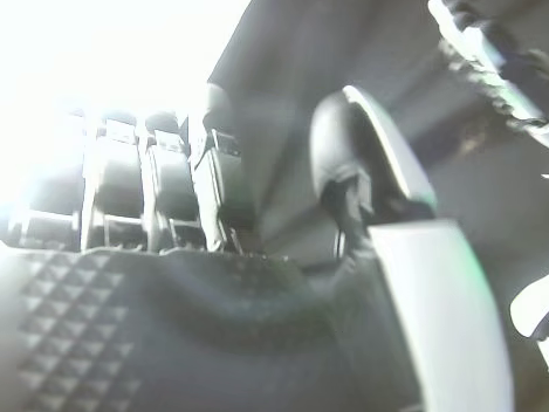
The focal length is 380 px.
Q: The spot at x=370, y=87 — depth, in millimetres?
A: ~683mm
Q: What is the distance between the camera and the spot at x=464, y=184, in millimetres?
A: ~682mm
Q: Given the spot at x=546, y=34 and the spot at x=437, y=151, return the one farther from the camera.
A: the spot at x=437, y=151
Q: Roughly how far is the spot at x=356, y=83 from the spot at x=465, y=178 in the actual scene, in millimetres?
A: ~256mm
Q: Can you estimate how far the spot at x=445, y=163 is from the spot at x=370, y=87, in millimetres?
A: ~190mm
